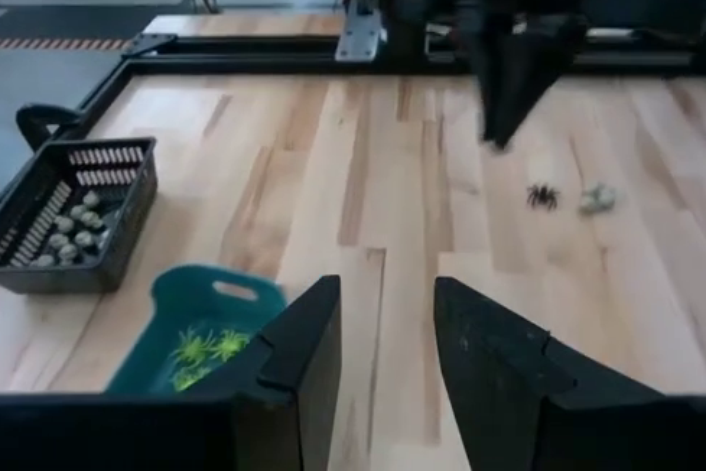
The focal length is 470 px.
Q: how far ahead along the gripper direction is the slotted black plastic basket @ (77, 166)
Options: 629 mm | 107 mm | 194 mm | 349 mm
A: 349 mm
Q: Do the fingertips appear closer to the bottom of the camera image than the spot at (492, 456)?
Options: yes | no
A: no
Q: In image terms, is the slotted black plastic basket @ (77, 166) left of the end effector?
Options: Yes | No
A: Yes
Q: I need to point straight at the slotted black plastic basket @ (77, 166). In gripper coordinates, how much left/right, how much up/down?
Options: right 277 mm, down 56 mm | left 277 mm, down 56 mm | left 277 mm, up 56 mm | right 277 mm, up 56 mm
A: left 277 mm, down 56 mm
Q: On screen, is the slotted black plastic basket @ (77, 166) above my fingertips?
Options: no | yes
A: yes
